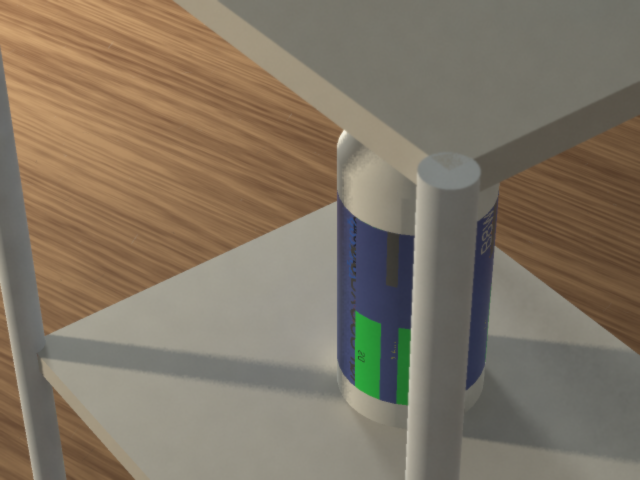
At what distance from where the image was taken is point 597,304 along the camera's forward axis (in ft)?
4.120

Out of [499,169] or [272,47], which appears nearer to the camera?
[499,169]

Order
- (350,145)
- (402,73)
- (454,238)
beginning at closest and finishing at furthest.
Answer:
(454,238)
(402,73)
(350,145)

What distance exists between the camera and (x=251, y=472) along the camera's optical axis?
725 mm

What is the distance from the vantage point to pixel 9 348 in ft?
4.007

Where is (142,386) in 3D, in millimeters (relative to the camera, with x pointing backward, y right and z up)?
(-769, -84, -69)

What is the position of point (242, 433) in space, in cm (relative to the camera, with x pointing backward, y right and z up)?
(-74.4, -3.5, -8.9)

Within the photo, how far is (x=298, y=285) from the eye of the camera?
82.5 centimetres

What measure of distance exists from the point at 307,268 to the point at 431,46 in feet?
1.206

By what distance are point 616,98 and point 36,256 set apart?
2.963 ft

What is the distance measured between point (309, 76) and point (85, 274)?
0.841 m

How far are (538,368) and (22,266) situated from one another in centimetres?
24.8

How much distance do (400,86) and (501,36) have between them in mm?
41

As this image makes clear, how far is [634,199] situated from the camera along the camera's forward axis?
1359 mm

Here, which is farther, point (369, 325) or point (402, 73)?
point (369, 325)

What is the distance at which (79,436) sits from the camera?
1150mm

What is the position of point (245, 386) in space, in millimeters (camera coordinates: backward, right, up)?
(-768, -35, -69)

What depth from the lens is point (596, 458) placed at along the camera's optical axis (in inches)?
28.77

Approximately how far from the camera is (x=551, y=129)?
0.448 metres

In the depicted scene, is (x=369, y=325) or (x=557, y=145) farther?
(x=369, y=325)

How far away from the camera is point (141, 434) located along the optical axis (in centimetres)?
74.4

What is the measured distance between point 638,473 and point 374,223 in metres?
0.169

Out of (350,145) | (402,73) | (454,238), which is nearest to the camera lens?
(454,238)
